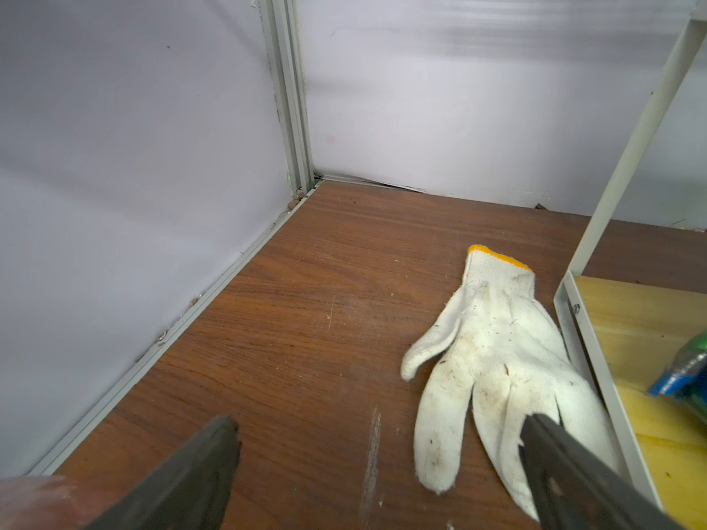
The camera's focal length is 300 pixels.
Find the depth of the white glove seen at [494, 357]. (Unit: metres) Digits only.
0.204
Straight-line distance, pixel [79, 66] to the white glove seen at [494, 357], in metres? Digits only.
0.347
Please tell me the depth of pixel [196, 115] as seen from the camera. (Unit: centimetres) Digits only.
31.3
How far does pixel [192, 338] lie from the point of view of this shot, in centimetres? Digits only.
25.7
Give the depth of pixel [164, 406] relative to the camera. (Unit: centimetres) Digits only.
21.5
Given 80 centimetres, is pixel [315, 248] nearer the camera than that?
Yes
